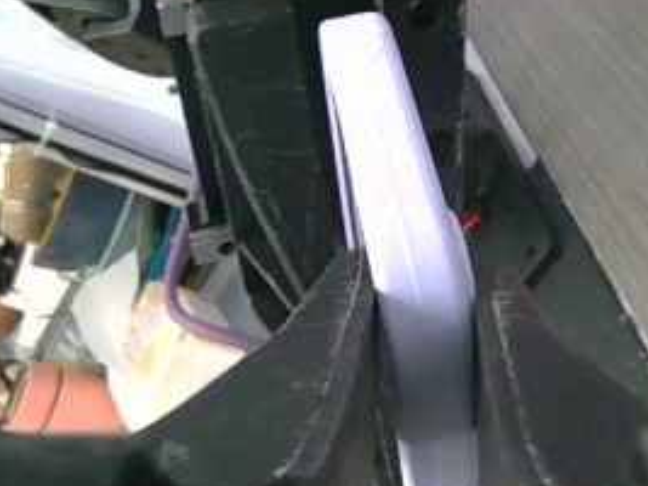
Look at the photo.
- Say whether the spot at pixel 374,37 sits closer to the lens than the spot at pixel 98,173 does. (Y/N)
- Y
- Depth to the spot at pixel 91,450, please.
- About 4 cm
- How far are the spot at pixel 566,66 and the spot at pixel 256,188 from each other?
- About 36 cm
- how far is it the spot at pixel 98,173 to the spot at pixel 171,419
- About 79 cm
